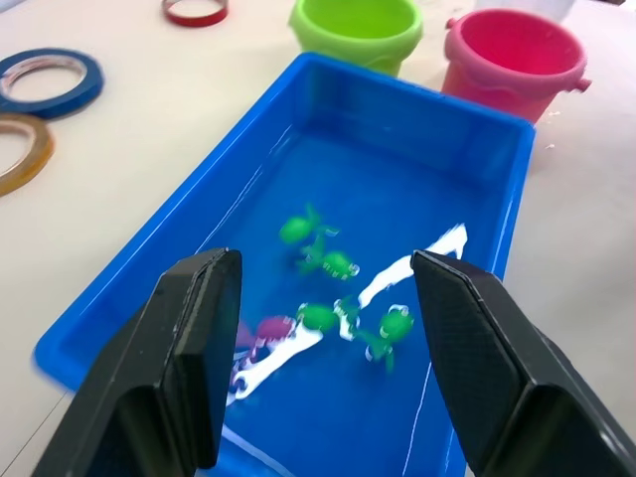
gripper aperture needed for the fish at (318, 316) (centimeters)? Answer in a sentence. The physical width of the fish at (318, 316) comes out to 1.5 cm.
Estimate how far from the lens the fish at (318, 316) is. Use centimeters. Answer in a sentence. Seen from the camera, the fish at (318, 316) lies at a depth of 23.0 cm.
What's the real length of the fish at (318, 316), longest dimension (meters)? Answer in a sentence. From one end to the other, the fish at (318, 316) is roughly 0.022 m.
